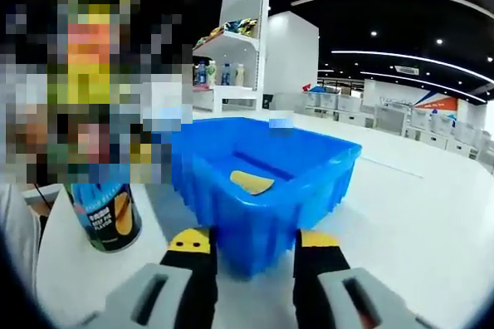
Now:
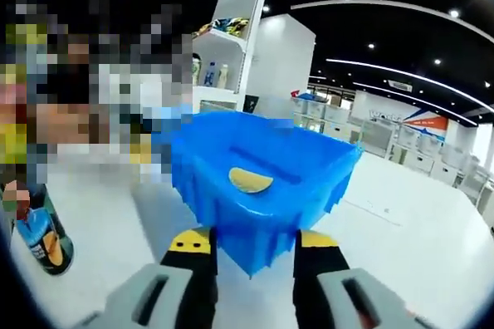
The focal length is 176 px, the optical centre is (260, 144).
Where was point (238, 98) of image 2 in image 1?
[257, 94]
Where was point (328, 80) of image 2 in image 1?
[336, 72]
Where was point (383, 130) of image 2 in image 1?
[396, 114]
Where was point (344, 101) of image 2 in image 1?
[353, 92]
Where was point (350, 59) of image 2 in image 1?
[355, 48]
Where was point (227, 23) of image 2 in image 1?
[238, 25]
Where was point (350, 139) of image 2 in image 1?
[365, 125]
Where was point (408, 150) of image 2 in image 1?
[422, 131]
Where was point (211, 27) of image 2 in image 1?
[223, 29]
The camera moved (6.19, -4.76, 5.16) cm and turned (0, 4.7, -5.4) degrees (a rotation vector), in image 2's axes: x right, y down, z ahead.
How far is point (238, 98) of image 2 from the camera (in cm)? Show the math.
In image 1: (257, 94)
Lens distortion: small
Corrected for the turn = (257, 94) rotated by (0, -4.7, 5.4) degrees = (247, 93)
Parallax in x = 247 − 238 = 9 px, too small to triangulate
Estimated depth ≈ 117.9 cm
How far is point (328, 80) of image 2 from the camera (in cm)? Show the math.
In image 1: (336, 72)
Lens distortion: too large to triangulate
Estimated depth ≈ 531.1 cm
